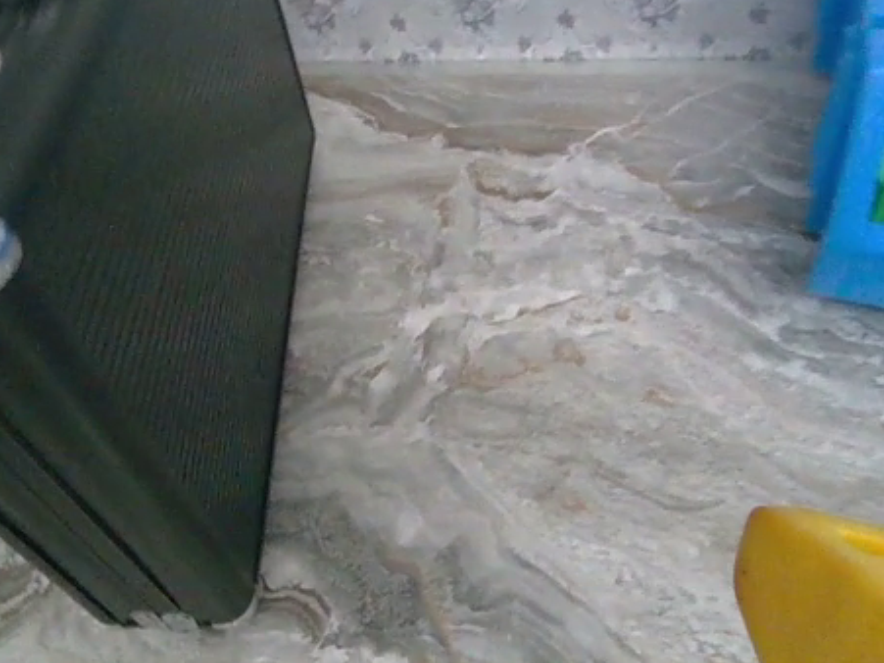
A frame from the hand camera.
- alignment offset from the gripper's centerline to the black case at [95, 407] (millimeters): left: 61, then down: 39
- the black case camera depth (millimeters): 185
